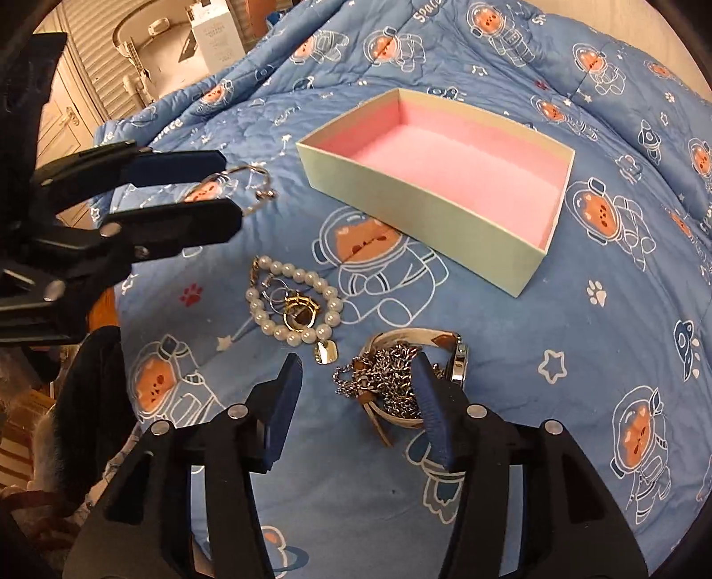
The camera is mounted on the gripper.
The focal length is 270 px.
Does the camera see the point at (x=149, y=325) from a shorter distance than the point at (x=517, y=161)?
Yes
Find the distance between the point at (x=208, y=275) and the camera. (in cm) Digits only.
19.1
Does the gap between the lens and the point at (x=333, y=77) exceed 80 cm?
No
